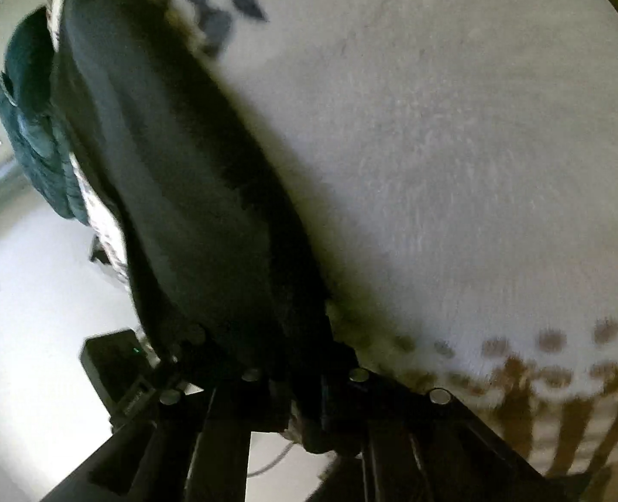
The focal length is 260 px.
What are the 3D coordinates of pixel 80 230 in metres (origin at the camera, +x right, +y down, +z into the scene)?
(-1.871, -0.180, 1.567)

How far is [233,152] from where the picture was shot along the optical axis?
9.9 cm

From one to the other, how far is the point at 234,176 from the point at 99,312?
2058 mm

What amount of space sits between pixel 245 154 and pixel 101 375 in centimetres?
19.5

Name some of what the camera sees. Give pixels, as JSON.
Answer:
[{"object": "bedspread", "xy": [456, 156]}]

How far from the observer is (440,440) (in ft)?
0.159

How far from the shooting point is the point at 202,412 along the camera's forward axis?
2.54 inches

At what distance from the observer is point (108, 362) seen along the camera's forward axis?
15.3 centimetres

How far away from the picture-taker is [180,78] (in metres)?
0.091

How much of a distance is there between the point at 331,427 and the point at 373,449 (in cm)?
1.8

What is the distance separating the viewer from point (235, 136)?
0.098m

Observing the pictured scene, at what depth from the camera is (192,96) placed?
93mm

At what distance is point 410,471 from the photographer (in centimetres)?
4.0

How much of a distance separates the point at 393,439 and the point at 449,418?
0.019m

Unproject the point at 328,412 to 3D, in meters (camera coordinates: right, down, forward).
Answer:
(0.006, 0.046, 0.065)
